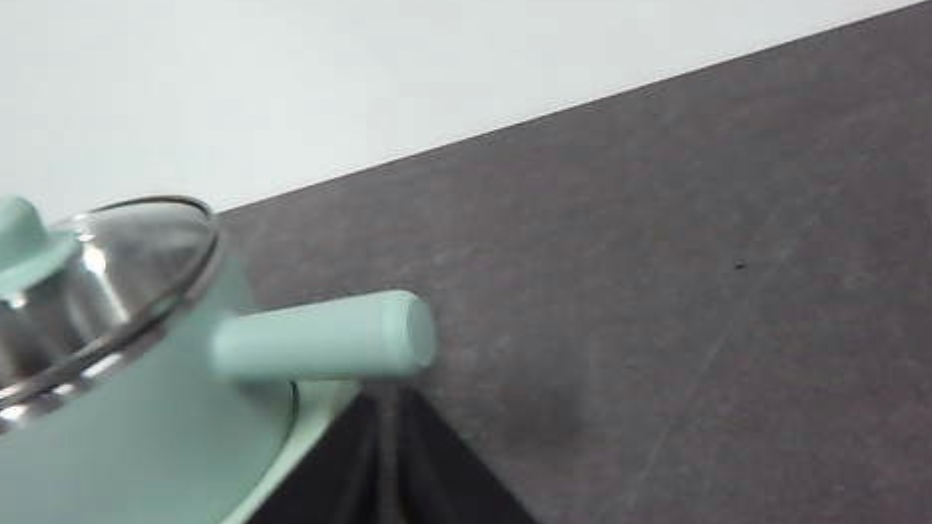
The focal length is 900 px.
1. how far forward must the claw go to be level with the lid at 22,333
Approximately 18.9 centimeters.
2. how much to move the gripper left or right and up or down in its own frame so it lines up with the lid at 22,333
13.3 centimeters left / 9.2 centimeters down.
